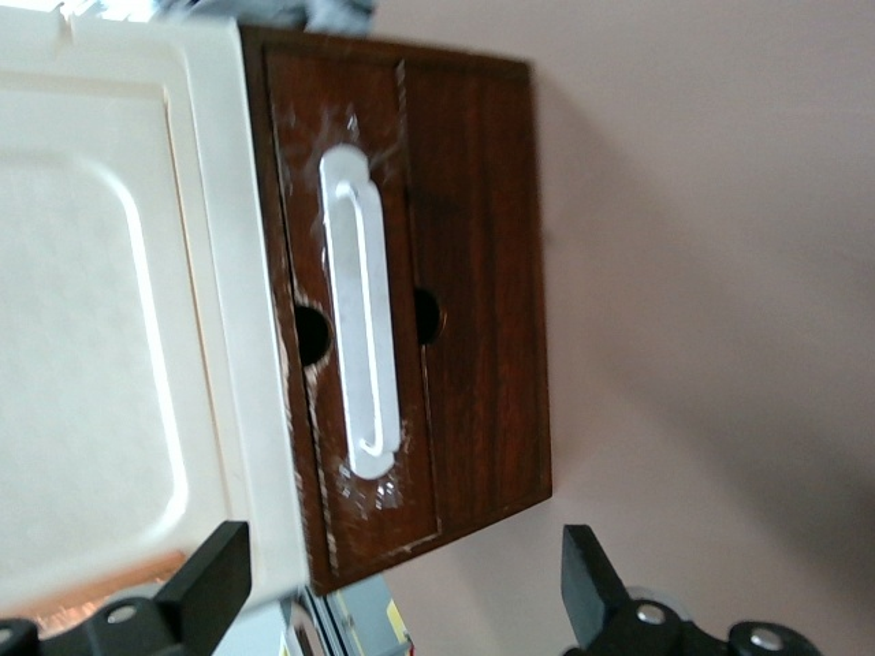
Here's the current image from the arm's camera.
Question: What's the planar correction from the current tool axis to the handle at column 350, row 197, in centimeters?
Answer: left by 4.0cm, up by 10.7cm

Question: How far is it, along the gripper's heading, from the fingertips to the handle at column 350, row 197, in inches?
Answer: 6.4in

